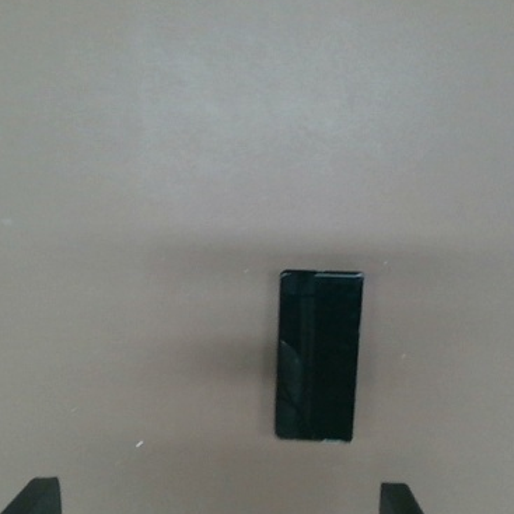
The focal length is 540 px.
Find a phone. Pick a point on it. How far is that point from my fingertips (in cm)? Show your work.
Where the fingertips would meet: at (225, 495), depth ≈ 16.4 cm
Phone: at (320, 357), depth ≈ 47.5 cm
Ahead = object depth - fingertip depth = 47.5 - 16.4 = 31.1 cm
Right of the fingertips ≈ 6.2 cm
Down from the fingertips ≈ -0.7 cm
Straight-line distance = √(ahead² + right² + down²) = √(31.1² + 6.2² + (-0.7)²) = 31.7 cm
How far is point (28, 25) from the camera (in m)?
0.430
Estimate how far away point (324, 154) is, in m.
0.448
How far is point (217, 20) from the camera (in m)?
0.425
